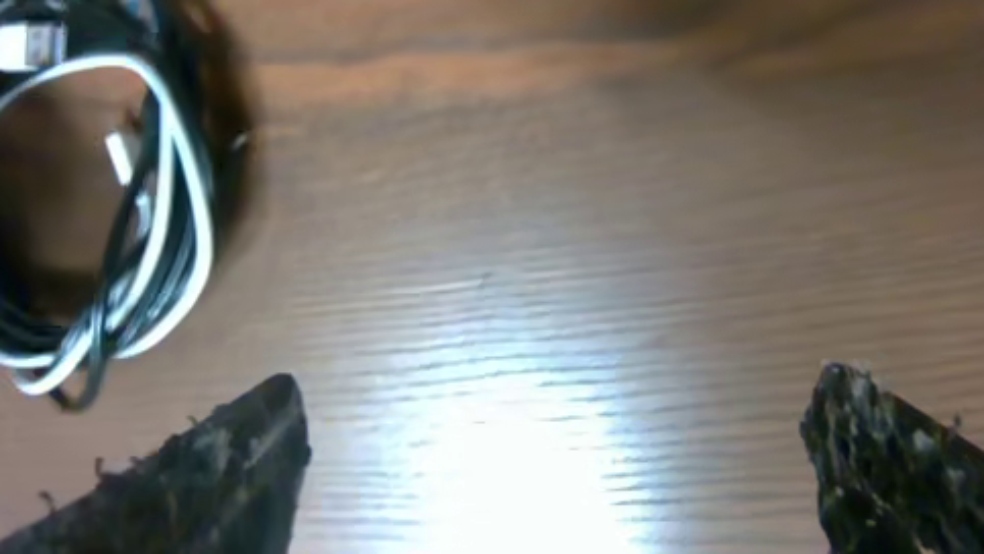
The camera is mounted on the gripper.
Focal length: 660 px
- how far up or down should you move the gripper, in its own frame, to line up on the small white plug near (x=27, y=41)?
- You'd move 1.2 inches up.
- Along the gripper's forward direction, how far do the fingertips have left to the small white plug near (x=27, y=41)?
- Around 5.4 inches to go.
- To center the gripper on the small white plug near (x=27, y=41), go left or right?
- Pretty sure it's left.
